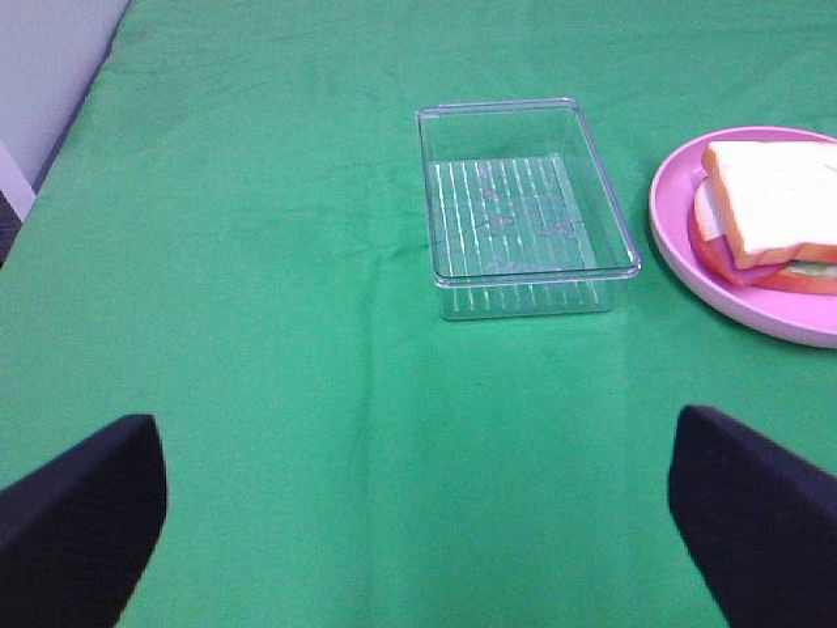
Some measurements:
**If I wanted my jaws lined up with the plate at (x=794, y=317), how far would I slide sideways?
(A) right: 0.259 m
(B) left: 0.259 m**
A

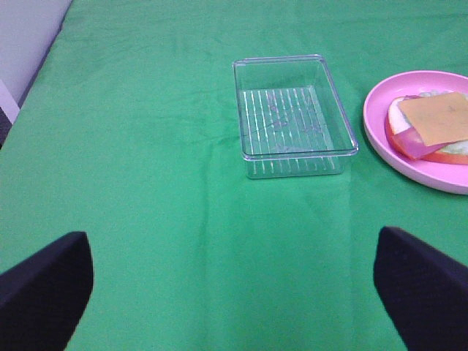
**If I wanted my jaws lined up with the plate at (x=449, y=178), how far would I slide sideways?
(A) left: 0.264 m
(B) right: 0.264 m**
B

